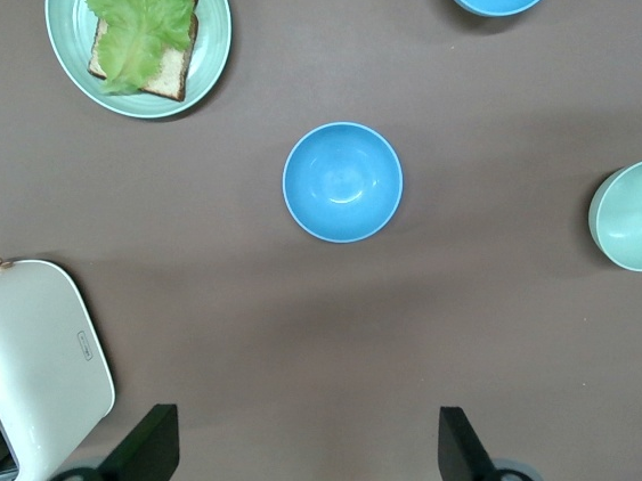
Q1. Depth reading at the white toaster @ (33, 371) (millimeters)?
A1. about 475 mm

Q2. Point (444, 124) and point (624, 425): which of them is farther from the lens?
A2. point (624, 425)

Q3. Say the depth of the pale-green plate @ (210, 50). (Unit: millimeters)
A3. about 515 mm

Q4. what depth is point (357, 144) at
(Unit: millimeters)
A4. about 519 mm

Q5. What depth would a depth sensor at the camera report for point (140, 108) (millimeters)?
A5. about 522 mm

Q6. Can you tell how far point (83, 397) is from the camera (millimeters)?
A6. about 544 mm

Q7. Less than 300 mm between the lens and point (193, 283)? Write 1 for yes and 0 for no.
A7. 0

